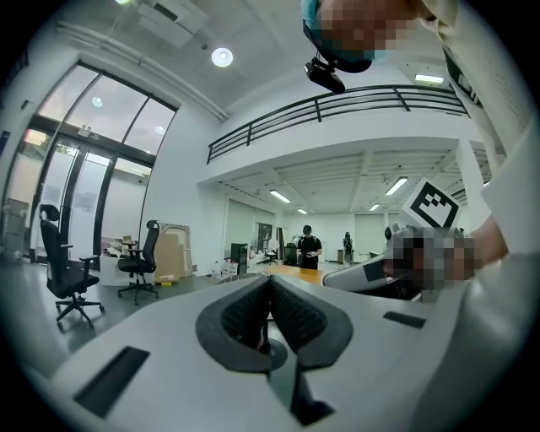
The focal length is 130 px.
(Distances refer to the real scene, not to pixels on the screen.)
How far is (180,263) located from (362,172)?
470.5 centimetres

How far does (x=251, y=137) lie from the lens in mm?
2819

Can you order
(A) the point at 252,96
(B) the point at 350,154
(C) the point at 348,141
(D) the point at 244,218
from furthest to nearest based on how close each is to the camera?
(D) the point at 244,218 → (A) the point at 252,96 → (B) the point at 350,154 → (C) the point at 348,141

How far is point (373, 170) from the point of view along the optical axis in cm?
261.5

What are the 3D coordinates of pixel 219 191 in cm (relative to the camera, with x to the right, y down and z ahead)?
(-171.3, -74.5, 409.3)

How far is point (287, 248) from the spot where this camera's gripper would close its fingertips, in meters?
4.551

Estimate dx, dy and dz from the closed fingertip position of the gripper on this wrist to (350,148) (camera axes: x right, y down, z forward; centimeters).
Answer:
(120.6, -105.1, 154.2)

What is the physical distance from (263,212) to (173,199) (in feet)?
14.763

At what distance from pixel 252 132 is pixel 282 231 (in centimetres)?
554.6

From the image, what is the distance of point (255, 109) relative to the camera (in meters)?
3.105

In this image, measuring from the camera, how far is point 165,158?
2.570 meters

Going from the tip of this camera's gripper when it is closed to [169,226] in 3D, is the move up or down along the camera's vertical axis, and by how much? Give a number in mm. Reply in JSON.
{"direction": "down", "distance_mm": 244}

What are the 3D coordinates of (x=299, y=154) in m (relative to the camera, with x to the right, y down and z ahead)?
(0.473, -0.972, 1.960)

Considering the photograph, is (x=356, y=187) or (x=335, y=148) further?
(x=356, y=187)

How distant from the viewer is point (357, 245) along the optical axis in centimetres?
599.8

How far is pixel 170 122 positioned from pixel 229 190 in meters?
2.868

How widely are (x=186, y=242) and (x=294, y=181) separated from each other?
3.439 m

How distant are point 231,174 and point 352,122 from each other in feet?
8.274

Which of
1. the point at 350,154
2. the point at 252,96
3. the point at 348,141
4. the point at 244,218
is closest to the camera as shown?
the point at 348,141

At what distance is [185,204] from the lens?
304.8cm

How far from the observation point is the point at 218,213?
401.1cm

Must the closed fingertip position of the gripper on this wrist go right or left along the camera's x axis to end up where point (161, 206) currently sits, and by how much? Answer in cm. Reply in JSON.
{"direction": "left", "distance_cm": 263.0}

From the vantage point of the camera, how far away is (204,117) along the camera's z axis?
3432 millimetres

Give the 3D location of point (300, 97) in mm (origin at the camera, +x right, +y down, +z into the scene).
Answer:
(706, -2769, 2375)

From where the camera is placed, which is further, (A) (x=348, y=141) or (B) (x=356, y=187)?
(B) (x=356, y=187)

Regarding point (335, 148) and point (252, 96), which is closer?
point (335, 148)

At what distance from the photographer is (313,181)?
3.580m
